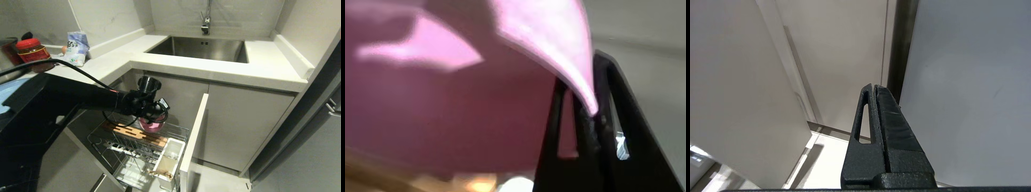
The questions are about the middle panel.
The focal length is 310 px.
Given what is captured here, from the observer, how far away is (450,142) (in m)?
0.179

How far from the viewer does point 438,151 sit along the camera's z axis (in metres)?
0.178

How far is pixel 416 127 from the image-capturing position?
0.180m

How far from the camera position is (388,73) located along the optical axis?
6.96 inches

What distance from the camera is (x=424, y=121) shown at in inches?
7.11

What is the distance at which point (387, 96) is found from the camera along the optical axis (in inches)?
7.00

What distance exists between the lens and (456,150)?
0.177 metres

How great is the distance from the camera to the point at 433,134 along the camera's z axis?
180mm
